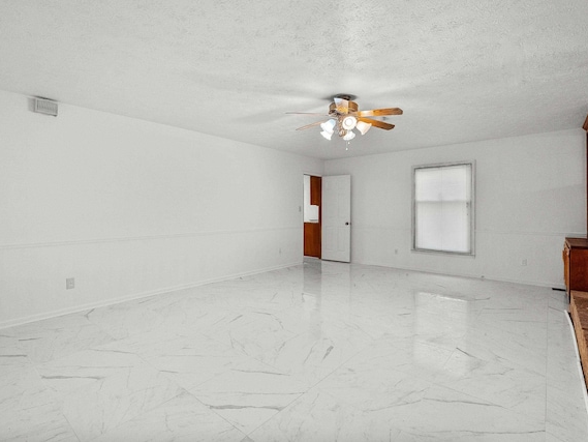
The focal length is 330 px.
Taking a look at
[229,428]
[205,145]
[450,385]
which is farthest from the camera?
[205,145]

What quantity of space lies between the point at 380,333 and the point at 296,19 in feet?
9.14

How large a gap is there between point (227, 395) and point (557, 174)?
19.0 feet

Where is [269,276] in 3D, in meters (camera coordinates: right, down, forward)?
(-0.45, 1.01, 5.93)

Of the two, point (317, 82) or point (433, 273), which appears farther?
point (433, 273)

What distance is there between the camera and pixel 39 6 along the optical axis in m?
2.00

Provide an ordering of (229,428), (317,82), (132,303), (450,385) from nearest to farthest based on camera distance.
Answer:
(229,428) < (450,385) < (317,82) < (132,303)

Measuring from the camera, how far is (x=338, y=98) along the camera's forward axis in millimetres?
3495

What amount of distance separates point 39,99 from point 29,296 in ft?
7.03

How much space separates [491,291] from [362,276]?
200 centimetres

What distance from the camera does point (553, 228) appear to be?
208 inches

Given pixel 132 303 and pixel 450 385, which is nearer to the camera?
pixel 450 385

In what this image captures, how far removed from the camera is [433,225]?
6.45 meters

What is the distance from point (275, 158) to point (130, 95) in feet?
11.1

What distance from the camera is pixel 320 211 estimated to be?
8.02 metres

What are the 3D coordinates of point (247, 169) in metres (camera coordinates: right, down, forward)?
(-0.86, -0.96, 6.03)

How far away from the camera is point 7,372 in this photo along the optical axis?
2411 mm

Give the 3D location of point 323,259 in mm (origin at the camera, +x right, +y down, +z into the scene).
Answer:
(728, 931, 7978)

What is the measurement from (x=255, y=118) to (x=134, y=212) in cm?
209

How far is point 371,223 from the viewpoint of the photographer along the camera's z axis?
7264 mm

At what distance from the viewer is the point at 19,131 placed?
3418 millimetres

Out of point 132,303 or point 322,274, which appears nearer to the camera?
point 132,303

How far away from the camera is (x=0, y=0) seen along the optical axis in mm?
1940
